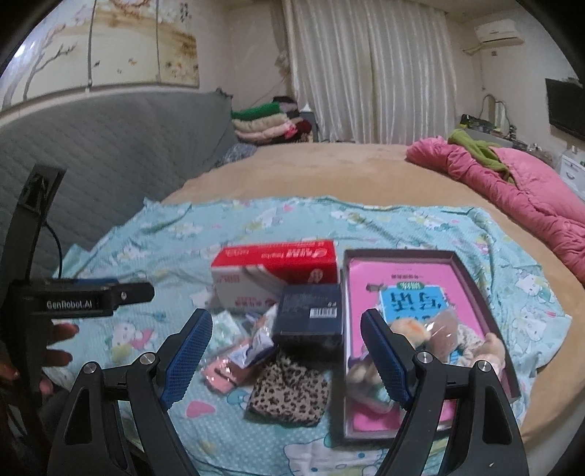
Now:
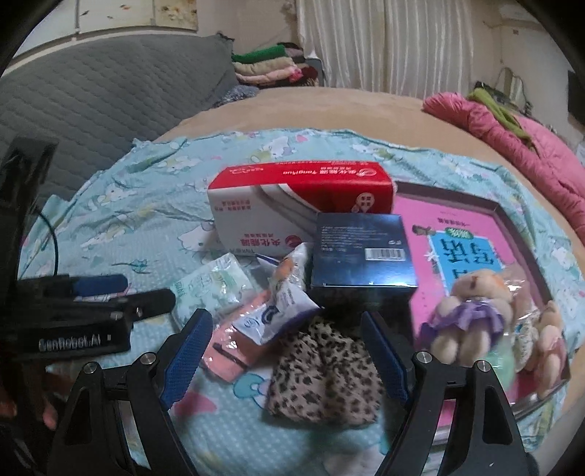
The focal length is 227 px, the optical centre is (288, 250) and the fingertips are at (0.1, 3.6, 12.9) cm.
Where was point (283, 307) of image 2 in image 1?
[255, 345]
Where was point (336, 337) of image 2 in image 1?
[293, 366]
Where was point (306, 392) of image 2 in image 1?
[270, 397]
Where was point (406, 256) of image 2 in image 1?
[338, 313]
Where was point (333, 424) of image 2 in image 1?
[287, 419]
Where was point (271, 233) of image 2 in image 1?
[255, 297]
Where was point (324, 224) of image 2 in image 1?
[285, 293]
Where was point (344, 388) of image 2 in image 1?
[296, 397]
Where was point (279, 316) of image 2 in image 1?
[253, 350]
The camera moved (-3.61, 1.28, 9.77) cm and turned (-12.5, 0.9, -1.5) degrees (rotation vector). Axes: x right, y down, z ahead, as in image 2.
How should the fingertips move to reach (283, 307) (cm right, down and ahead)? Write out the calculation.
Same point in image 1: (255, 345)
Lens distortion: too large to triangulate
Depth ≈ 13.4 cm
Right of the camera = (x - centre x) * depth / focal length = (283 - 288) * 13.4 / 227 = -0.3 cm
Down from the camera = (y - centre y) * depth / focal length = (307 - 250) * 13.4 / 227 = 3.4 cm
From the fingertips = (right, down, depth) - fingertips = (-0.3, 3.4, 13.4) - (0.1, 3.6, 12.9) = (-0.4, -0.2, 0.5) cm
Is that point where the fingertips would close? maybe
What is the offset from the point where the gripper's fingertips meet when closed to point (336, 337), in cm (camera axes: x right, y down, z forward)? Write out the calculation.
Same point in image 1: (293, 366)
Lens distortion: small
With the camera's turn undone = (293, 366) rotated by (12.5, -0.9, 1.5) degrees = (287, 309)
Disparity in x = 287 - 336 = -49 px
Pixels from centre = 287 - 288 = -1 px
Depth = (focal length * move right - pixels from centre * move ahead) / disparity = (227 * (-3.61) - (-1) * 9.77) / (-49) = (-819.47 - (-9.77)) / (-49) = -809.7 / (-49) = 16.5 cm
Right of the camera ≈ 3.7 cm
Down from the camera ≈ 6.7 cm
From the fingertips = (right, down, depth) - fingertips = (3.7, 6.7, 16.5) - (0.1, 3.6, 12.9) = (3.6, 3.1, 3.6) cm
Is that point where the fingertips would close? no
